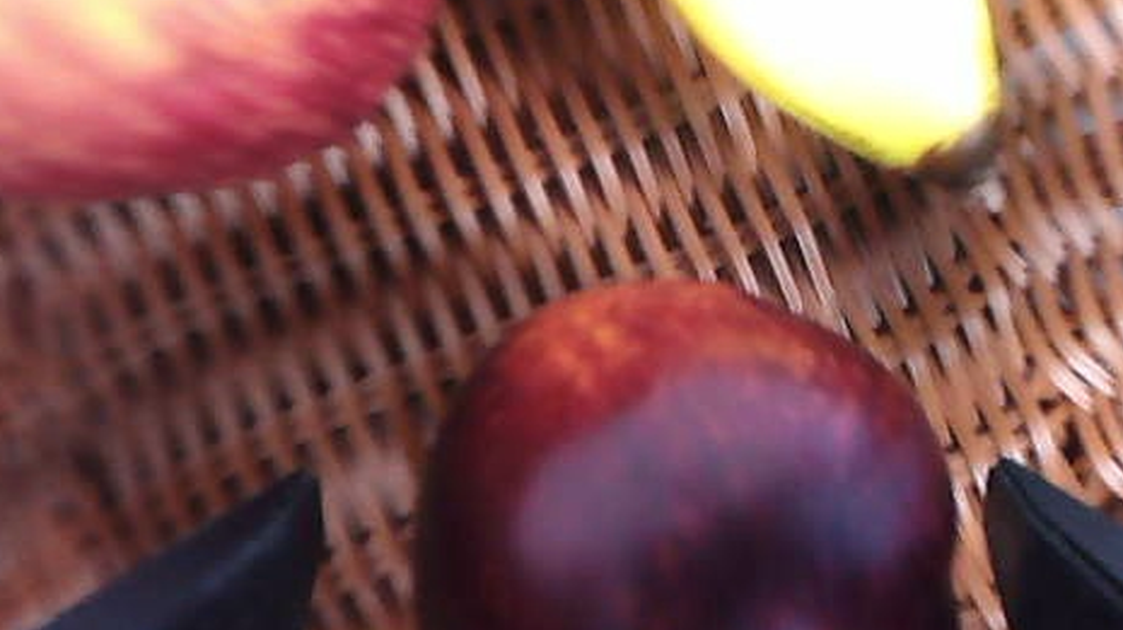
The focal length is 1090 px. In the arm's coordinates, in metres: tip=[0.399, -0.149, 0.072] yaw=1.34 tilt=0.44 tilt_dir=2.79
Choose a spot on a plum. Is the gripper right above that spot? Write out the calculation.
Plum: at (689, 546)
Where the gripper would land: (667, 496)
Error right in the picture ≈ 0.000 m
Error up in the picture ≈ -0.001 m
Picture right, in the arm's axes = (cos(yaw), sin(yaw)) = (cos(1.34), sin(1.34)) = (0.229, 0.973)
Picture up, in the arm's axes = (-sin(yaw), cos(yaw)) = (-0.973, 0.229)
Move = error right × picture right + error up × picture up = 0.000 × (0.229, 0.973) + (-0.001) × (-0.973, 0.229) = (0.001, 0.000) m
Goal = tip + move = (0.399, -0.149) + (0.001, 0.000) = (0.400, -0.149) m
Length of the move = √(0.001² + 0.000²) = 0.001 m
Lined up (within 0.02 m)? 0.001 < 0.02, so yes
